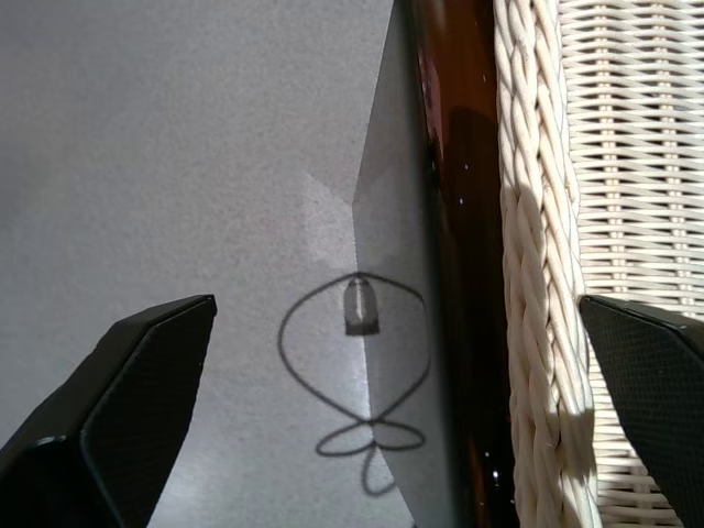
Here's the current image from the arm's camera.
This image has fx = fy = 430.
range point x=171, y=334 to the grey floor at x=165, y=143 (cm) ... 56.9
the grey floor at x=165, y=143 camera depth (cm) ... 58.3
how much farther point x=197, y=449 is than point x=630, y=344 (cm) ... 43.5
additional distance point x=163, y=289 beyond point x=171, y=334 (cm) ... 46.7
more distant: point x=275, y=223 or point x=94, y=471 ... point x=275, y=223
